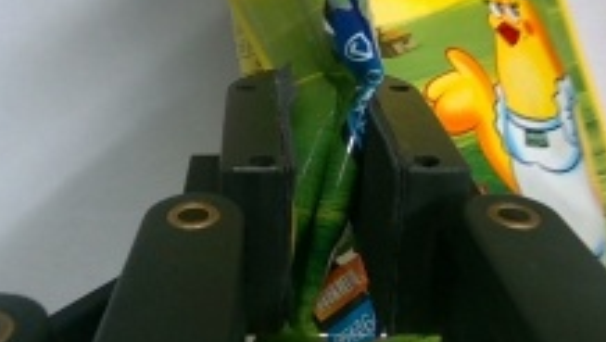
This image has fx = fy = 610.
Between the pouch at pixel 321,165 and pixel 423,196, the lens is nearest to pixel 423,196.
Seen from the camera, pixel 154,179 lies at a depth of 0.145 m.
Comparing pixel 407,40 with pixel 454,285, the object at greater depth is pixel 407,40.
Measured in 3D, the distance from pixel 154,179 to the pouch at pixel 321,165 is 0.055 m.
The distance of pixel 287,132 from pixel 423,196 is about 0.024 m.
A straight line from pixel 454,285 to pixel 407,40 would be 0.079 m long.
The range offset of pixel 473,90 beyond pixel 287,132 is 0.046 m.
